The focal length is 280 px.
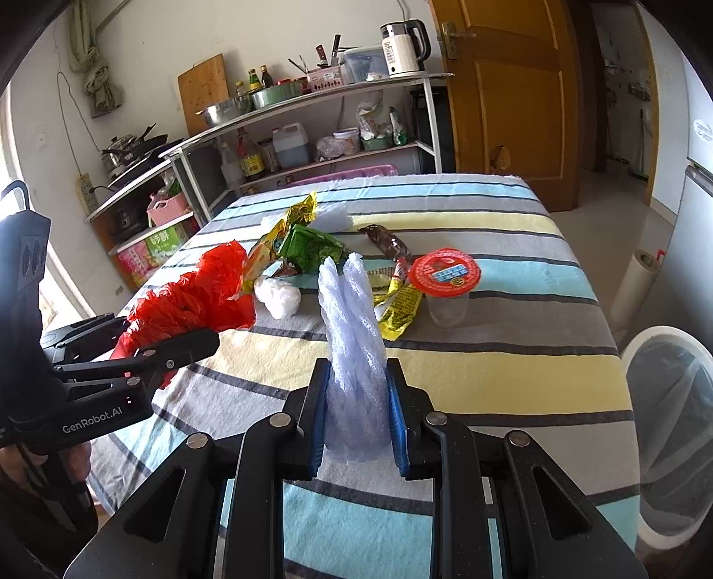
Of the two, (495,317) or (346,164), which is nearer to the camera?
(495,317)

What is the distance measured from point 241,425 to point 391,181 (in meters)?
0.412

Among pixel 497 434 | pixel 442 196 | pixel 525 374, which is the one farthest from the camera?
pixel 442 196

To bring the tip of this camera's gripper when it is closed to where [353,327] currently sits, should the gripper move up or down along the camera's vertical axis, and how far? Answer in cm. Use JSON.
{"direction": "up", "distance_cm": 2.4}

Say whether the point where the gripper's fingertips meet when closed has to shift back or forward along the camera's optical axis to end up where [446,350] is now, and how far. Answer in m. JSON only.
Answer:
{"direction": "forward", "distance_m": 0.042}

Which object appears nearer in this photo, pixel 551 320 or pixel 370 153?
pixel 551 320

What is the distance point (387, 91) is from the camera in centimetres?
106.9

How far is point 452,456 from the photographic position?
6.1cm

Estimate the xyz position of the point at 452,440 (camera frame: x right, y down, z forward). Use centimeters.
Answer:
(2.8, 4.0, 6.7)

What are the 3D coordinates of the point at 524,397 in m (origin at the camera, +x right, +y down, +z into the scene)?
(0.100, 0.058, 0.131)

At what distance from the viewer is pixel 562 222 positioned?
43.41 inches

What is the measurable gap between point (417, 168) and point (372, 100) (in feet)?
1.465

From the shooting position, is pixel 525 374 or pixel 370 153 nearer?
pixel 525 374

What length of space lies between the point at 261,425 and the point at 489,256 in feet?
0.768

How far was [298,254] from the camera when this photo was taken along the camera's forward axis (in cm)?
25.4

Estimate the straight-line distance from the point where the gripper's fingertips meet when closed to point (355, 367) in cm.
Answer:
2.2

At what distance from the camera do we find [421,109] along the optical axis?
41.64 inches

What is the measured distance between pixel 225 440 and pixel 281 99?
1.129 meters

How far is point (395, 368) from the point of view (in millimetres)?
109

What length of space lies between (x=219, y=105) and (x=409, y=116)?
0.919m

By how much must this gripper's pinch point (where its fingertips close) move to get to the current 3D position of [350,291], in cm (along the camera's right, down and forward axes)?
(-0.3, -4.1, 0.9)

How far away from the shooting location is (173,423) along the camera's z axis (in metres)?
0.162

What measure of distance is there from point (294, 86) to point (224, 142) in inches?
20.18

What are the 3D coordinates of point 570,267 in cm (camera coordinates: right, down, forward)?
(20.2, -3.0, 19.7)

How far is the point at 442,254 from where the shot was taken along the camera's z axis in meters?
0.181

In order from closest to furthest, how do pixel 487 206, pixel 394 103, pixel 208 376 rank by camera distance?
pixel 208 376, pixel 487 206, pixel 394 103

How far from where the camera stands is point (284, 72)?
98.6cm
